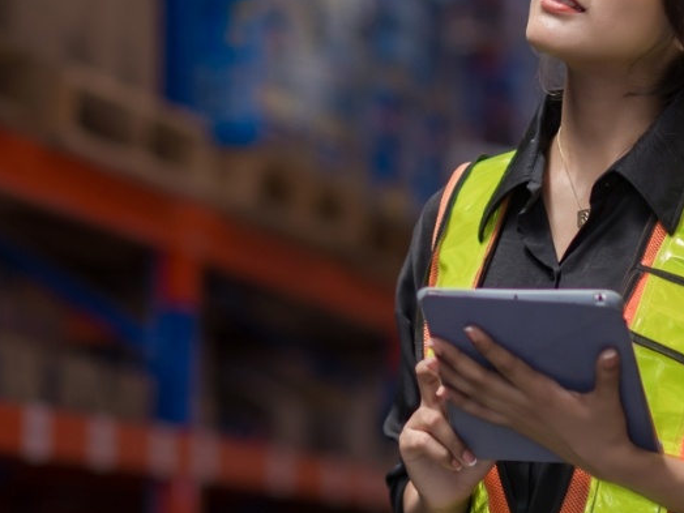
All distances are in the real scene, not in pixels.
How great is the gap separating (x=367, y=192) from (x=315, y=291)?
45 centimetres

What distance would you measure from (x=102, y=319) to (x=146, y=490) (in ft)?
2.57

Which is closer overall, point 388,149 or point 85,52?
point 85,52

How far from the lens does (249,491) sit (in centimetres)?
857

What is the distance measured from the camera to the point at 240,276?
7799 mm

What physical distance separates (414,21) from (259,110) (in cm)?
130

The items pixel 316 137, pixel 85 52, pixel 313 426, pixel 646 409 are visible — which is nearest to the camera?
pixel 646 409

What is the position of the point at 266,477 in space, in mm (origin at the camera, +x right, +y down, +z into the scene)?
(-226, 661, 7994)

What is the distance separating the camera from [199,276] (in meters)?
7.33

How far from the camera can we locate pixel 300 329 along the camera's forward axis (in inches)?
387

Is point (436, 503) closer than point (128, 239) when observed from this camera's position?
Yes

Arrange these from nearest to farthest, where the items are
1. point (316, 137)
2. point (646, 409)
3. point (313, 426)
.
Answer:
point (646, 409) → point (316, 137) → point (313, 426)

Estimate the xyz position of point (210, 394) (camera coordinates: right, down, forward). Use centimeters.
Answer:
(-42, 44, 848)

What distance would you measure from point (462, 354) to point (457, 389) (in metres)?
0.04

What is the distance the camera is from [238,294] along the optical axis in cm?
885

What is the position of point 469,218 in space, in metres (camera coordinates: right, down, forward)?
(0.10, -0.03, 2.13)

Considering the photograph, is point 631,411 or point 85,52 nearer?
point 631,411

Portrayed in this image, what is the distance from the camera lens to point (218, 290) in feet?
28.7

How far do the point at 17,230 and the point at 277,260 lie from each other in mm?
1183

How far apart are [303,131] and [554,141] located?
5.29 m

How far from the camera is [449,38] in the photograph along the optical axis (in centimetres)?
877

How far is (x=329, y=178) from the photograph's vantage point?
7859 mm

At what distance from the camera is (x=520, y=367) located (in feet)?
5.98
